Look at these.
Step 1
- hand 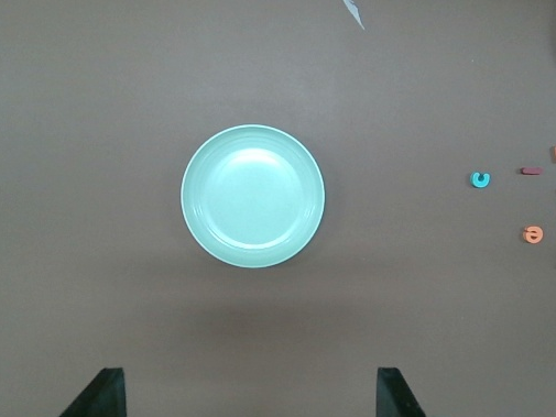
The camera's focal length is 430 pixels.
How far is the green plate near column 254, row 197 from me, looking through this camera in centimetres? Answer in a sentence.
In this image, the depth of the green plate near column 254, row 197 is roughly 61.0cm.
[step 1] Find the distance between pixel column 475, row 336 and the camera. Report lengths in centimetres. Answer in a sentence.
The z-distance from the camera to pixel column 475, row 336 is 64.2cm.
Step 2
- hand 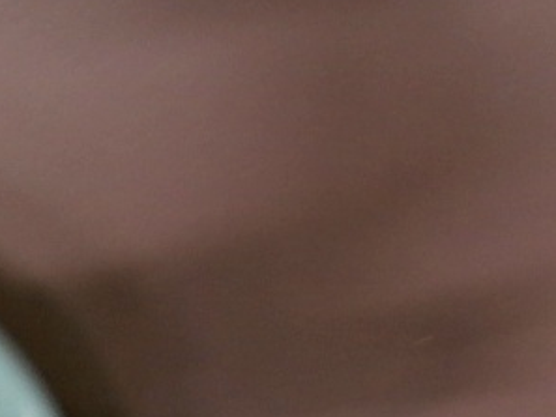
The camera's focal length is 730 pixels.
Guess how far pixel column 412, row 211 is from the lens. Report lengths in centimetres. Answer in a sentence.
Along the camera's viewing axis, pixel column 412, row 211 is 20.2cm out.
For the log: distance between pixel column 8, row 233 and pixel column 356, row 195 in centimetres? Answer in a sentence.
The 3D distance between pixel column 8, row 233 and pixel column 356, row 195 comes to 9.6cm.
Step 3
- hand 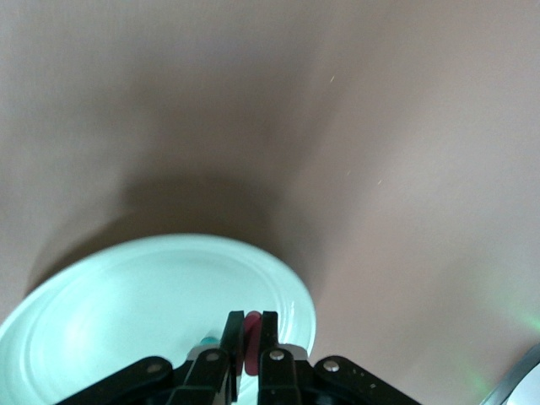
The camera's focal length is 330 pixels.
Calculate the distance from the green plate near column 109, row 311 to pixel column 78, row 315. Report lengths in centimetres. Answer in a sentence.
The vector from the green plate near column 109, row 311 to pixel column 78, row 315 has a length of 1.7cm.
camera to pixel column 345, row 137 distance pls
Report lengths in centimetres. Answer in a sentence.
Relative to the camera, pixel column 345, row 137 sits at a depth of 21.0cm.
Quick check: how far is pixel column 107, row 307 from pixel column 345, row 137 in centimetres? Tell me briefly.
Straight-line distance, pixel column 107, row 307 to pixel column 345, row 137: 18.2cm.
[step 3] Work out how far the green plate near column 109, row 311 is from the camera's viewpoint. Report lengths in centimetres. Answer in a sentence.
The camera is separated from the green plate near column 109, row 311 by 20.0cm.
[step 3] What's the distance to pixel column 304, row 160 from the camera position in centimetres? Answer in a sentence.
Pixel column 304, row 160 has a depth from the camera of 20.7cm.
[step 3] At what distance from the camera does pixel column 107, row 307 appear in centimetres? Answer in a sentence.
Seen from the camera, pixel column 107, row 307 lies at a depth of 19.8cm.
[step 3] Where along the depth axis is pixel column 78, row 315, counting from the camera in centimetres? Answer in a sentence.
The distance from the camera to pixel column 78, row 315 comes out to 19.3cm.
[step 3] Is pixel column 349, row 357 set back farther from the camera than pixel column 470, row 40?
Yes.
